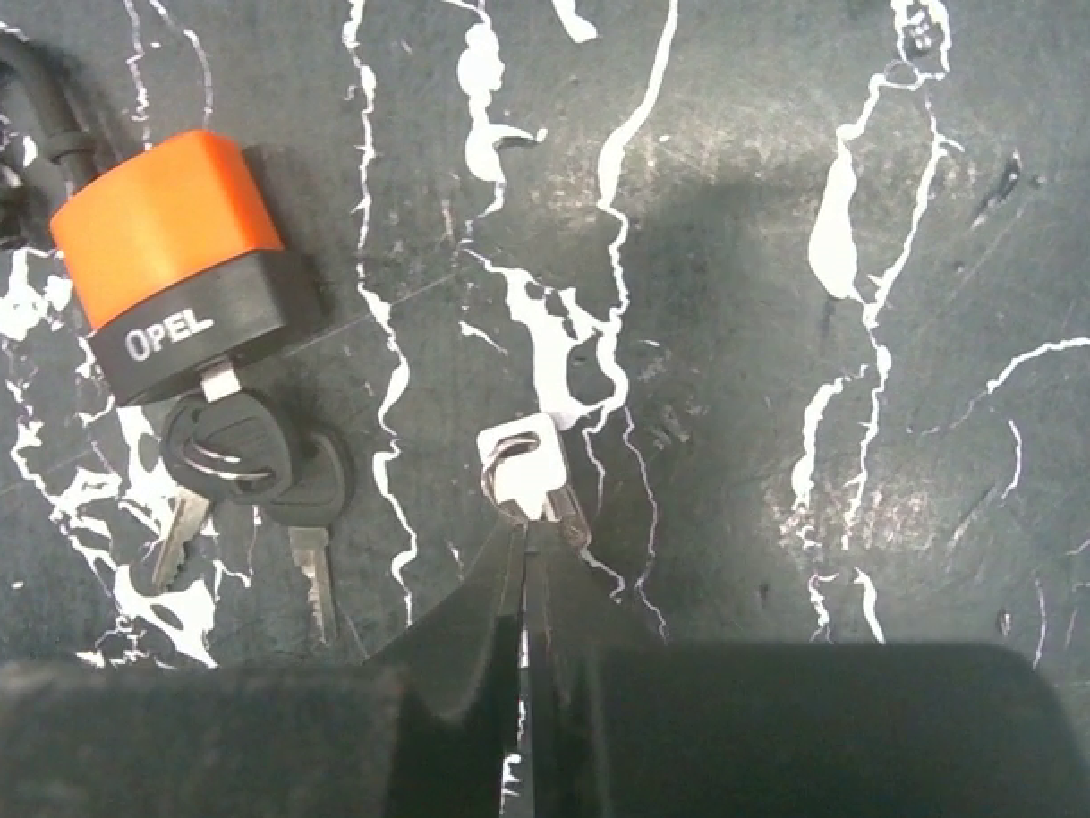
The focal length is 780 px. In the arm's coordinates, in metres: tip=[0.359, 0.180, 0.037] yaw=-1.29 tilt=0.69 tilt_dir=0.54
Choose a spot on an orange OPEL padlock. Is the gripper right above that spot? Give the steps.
Orange OPEL padlock: at (179, 242)
Going straight down, the gripper lands at: (515, 503)
Gap right in the picture ≈ -0.059 m
Gap up in the picture ≈ 0.055 m
Picture right, in the arm's axes = (cos(yaw), sin(yaw)) = (cos(-1.29), sin(-1.29)) = (0.277, -0.961)
Picture up, in the arm's axes = (-sin(yaw), cos(yaw)) = (0.961, 0.277)
Move = gap right × picture right + gap up × picture up = -0.059 × (0.277, -0.961) + 0.055 × (0.961, 0.277) = (0.037, 0.072) m
New position = tip + move = (0.359, 0.180) + (0.037, 0.072) = (0.396, 0.252) m
Length of the move = √(0.037² + 0.072²) = 0.081 m
Lined up (within 0.02 m)? 0.081 ≥ 0.02, so no
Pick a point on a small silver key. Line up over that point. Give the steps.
Small silver key: at (525, 459)
Going straight down, the gripper lands at: (515, 503)
Gap right in the picture ≈ 0.002 m
Gap up in the picture ≈ 0.010 m
Picture right, in the arm's axes = (cos(yaw), sin(yaw)) = (cos(-1.29), sin(-1.29)) = (0.277, -0.961)
Picture up, in the arm's axes = (-sin(yaw), cos(yaw)) = (0.961, 0.277)
Move = gap right × picture right + gap up × picture up = 0.002 × (0.277, -0.961) + 0.010 × (0.961, 0.277) = (0.010, 0.001) m
New position = tip + move = (0.359, 0.180) + (0.010, 0.001) = (0.369, 0.181) m
Length of the move = √(0.010² + 0.001²) = 0.010 m
Already lined up (within 0.02 m)? 0.010 < 0.02, so yes
